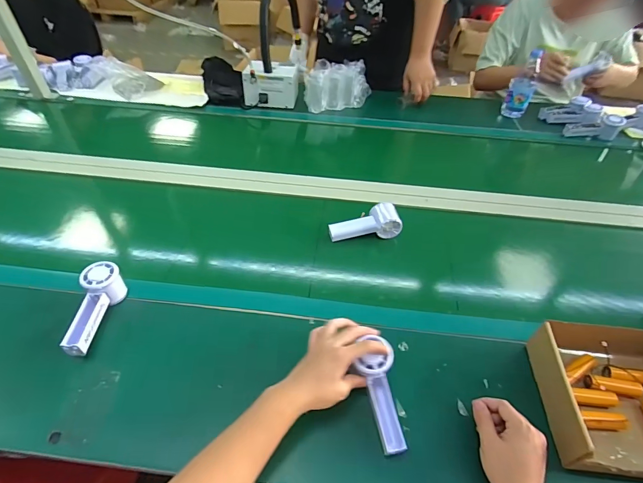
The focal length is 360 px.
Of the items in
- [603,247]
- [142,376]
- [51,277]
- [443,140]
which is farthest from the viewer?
[443,140]

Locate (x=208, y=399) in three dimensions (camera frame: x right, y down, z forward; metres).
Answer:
(-0.183, 0.257, 0.584)

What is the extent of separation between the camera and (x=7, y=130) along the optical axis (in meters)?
1.78

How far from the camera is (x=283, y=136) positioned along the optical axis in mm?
1330

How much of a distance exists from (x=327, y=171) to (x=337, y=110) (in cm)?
56.1

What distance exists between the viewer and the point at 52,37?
162.3 cm

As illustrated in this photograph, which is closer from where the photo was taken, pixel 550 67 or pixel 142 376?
pixel 142 376

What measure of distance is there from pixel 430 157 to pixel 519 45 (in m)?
0.53

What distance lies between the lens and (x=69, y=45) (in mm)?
1686

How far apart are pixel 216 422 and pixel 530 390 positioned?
49.2cm

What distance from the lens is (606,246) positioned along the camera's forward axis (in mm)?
1342

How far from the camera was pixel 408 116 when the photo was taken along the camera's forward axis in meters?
1.30

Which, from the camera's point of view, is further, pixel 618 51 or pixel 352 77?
pixel 618 51

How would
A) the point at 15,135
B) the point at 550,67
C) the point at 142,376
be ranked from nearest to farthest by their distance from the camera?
1. the point at 142,376
2. the point at 550,67
3. the point at 15,135

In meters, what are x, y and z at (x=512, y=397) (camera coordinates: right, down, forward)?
(0.285, 0.232, 0.531)

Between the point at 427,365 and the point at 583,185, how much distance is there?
1244 mm

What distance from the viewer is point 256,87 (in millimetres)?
1192

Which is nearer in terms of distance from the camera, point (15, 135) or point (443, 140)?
point (443, 140)

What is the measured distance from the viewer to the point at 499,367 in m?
0.56

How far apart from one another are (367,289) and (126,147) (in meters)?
1.59

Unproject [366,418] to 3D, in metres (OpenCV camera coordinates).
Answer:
(0.066, 0.261, 0.526)

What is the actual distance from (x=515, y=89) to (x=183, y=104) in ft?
3.67

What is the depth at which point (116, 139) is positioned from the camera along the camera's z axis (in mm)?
1738
